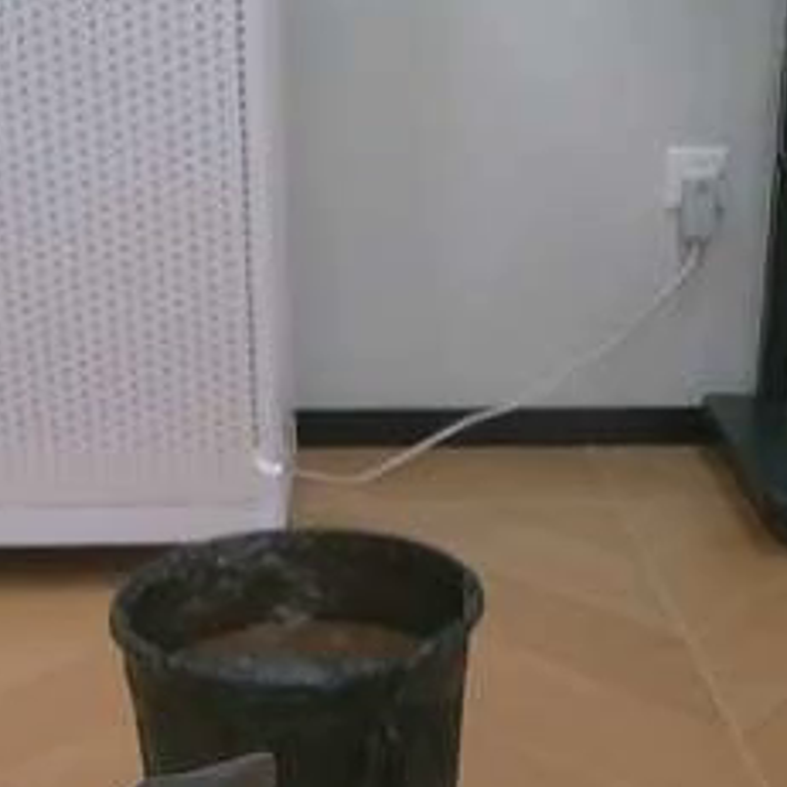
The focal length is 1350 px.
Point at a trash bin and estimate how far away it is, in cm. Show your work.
Location: (298, 703)
Edges: (129, 681), (460, 723)
Span in pixels = √((460 - 129)² + (723 - 681)²) = 334 px
Actual span ≈ 19.9 cm
Distance from the camera = focal length × actual span / span in pixels = 1350 × 19.9 / 334 = 80.4 cm
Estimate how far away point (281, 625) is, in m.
0.96
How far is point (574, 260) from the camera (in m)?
1.91
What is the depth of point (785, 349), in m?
1.85
